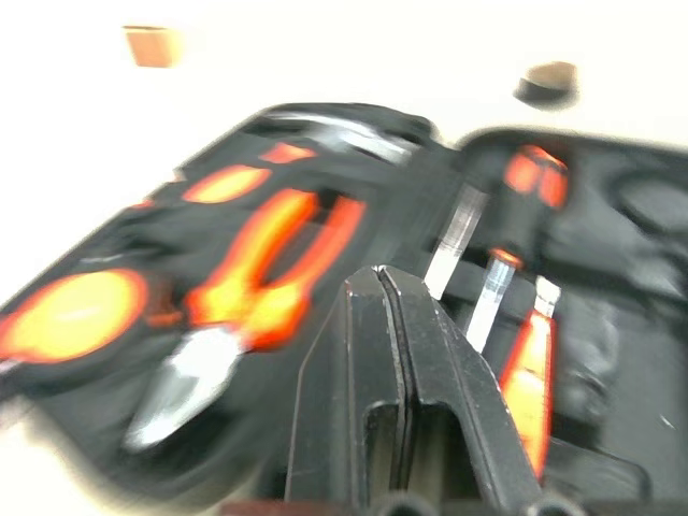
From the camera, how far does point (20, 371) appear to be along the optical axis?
5.98 inches

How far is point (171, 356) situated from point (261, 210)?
0.273ft

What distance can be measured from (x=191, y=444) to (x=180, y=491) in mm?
14

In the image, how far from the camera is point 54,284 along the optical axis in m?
0.177

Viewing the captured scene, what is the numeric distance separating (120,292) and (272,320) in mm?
67

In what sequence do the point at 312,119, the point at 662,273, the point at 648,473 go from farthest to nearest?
the point at 312,119 > the point at 662,273 > the point at 648,473

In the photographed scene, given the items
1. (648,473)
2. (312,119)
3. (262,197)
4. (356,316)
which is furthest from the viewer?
(312,119)

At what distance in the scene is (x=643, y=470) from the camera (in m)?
0.128

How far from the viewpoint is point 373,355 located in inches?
2.49

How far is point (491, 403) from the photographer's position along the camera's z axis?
0.060 m

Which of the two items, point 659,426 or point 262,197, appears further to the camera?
point 262,197

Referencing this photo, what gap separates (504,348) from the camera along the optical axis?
0.149 meters

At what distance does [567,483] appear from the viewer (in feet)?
0.416

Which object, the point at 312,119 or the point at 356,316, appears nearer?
the point at 356,316

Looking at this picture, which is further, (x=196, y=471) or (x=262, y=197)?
(x=262, y=197)

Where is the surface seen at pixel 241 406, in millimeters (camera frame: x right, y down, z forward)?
(-33, 49, 140)

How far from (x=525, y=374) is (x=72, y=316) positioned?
0.169 metres

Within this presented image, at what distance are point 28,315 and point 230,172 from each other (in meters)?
0.117

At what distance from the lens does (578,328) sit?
0.514 feet

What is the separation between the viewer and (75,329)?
15.9 cm

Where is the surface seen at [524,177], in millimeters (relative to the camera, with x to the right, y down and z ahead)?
(93, -42, 215)

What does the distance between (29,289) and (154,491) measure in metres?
0.108

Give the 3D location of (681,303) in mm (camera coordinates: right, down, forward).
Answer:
(134, 17, 164)
